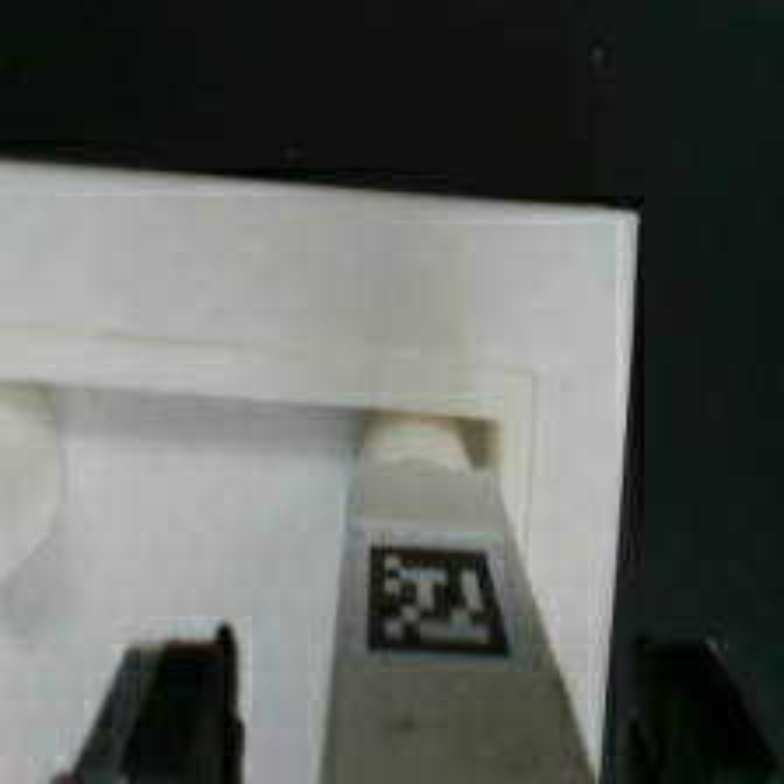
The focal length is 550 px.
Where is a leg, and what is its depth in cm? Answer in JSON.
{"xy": [435, 603], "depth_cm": 8.7}
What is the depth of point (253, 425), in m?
0.152
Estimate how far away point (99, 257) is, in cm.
11.9
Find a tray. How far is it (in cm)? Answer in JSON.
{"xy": [316, 281], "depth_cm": 12.0}
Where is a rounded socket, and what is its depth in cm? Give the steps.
Position in the image: (421, 449)
Opposite edges: (367, 439), (464, 445)
Size in the image = √((464 - 367)² + (445 - 439)²) = 97 px
Real size ≈ 2.4 cm
Distance from the camera = focal length × real size / size in the image = 550 × 2.4 / 97 = 13.6 cm
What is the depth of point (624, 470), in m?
0.154
